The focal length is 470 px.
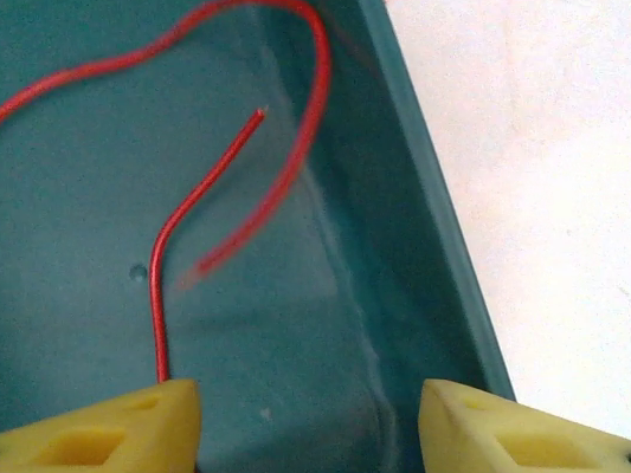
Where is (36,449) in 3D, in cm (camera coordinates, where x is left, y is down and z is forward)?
(4.0, 3.0, 6.4)

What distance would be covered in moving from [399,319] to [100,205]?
10.2 cm

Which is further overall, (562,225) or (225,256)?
(562,225)

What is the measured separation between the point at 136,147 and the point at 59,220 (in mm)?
34

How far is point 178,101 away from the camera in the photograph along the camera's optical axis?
15.4 centimetres

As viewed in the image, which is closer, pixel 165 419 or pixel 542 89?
pixel 165 419

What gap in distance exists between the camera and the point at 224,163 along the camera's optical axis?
0.156 m

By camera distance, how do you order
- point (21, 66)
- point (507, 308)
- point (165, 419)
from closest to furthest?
point (165, 419) → point (21, 66) → point (507, 308)

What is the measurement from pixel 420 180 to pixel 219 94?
0.282 ft

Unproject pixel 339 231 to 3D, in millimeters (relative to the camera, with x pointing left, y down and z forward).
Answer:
(-8, -2, 154)

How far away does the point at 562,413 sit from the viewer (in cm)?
17.3

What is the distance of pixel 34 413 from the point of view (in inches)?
5.72

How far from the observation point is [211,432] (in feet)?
0.501

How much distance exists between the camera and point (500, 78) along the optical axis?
17.4 cm

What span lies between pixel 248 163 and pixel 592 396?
153 millimetres

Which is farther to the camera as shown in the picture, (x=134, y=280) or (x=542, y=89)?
(x=542, y=89)

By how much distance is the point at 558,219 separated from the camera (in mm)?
175

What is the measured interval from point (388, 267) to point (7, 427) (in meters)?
0.130

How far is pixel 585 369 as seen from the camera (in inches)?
6.87

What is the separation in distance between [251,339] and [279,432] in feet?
0.107

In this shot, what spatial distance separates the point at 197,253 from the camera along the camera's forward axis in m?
0.154

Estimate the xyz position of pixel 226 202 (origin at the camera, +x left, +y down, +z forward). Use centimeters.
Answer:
(3.0, -1.1, 15.5)

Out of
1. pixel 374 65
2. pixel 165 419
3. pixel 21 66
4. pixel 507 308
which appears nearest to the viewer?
pixel 165 419
